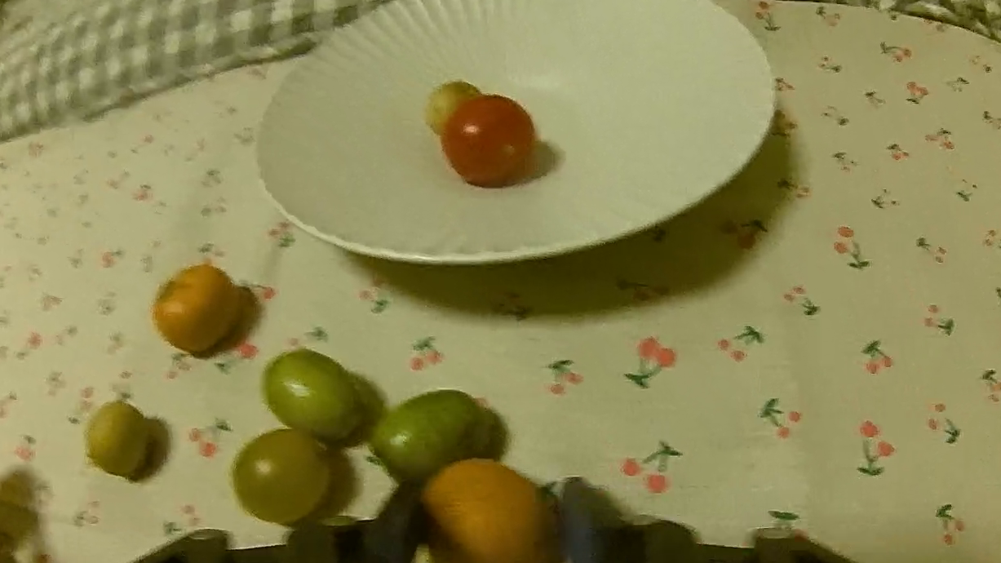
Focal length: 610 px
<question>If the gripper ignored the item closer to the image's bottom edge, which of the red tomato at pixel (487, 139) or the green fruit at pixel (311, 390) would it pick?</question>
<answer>The red tomato</answer>
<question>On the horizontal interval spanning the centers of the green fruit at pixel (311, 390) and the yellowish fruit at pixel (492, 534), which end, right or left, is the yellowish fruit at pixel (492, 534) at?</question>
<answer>Right</answer>
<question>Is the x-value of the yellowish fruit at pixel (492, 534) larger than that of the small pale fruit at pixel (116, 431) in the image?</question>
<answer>Yes</answer>
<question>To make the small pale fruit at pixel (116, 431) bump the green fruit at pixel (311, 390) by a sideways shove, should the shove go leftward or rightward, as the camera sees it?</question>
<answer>Rightward</answer>
